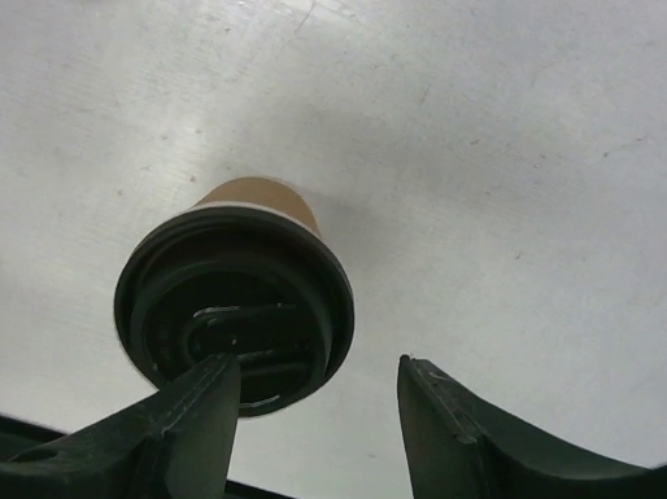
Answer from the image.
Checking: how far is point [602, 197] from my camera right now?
I'd say 11.0 inches.
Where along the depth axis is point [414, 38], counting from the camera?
Point [414, 38] sits about 9.6 inches away.
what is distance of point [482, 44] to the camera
Close to 9.7 inches.
